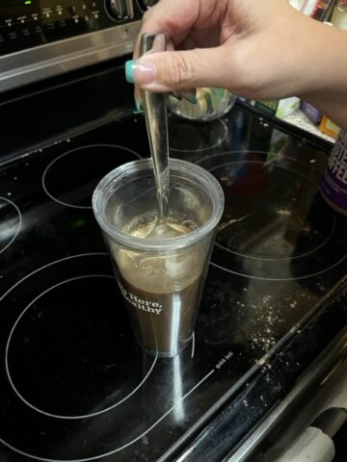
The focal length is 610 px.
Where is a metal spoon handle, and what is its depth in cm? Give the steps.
Location: (157, 126)
Edges: (147, 34), (163, 217)
Size in the image = √((163 − 147)² + (217 − 34)²) = 184 px
Actual size ≈ 13.7 cm
Distance from the camera = focal length × actual size / size in the image = 610 × 13.7 / 184 = 45.4 cm
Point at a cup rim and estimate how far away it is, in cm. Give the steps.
Location: (159, 241)
Edges: (93, 210), (224, 202)
Size in the image = √((224 − 93)² + (210 − 202)²) = 131 px
Actual size ≈ 9.5 cm
Distance from the camera = focal length × actual size / size in the image = 610 × 9.5 / 131 = 44.2 cm
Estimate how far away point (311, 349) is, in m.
0.481
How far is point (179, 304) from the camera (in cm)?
46.5
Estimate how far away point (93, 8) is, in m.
0.601
